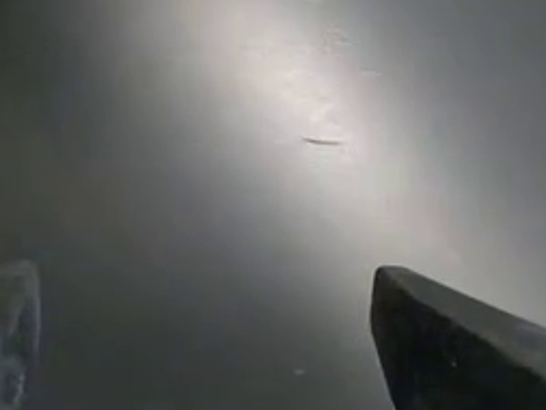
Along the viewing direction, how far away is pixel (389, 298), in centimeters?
10.5 cm.
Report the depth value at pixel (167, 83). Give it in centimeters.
24.0 cm.
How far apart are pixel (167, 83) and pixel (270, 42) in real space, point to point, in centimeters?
3.8 cm.
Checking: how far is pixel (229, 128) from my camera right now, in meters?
0.238 m.
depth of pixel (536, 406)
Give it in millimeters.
76 mm.
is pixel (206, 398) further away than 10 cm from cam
Yes.
